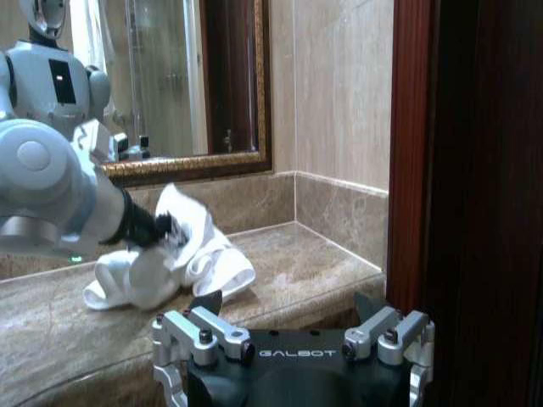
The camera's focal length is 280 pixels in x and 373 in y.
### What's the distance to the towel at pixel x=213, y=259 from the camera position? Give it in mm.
460 mm.

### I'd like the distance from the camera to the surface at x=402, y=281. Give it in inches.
19.3 in.

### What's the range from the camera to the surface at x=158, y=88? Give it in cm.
226.0 cm.

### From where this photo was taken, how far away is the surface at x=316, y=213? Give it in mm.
721 mm.

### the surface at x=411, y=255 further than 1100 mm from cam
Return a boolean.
False

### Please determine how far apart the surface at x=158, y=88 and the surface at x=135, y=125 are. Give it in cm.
28.9 cm.

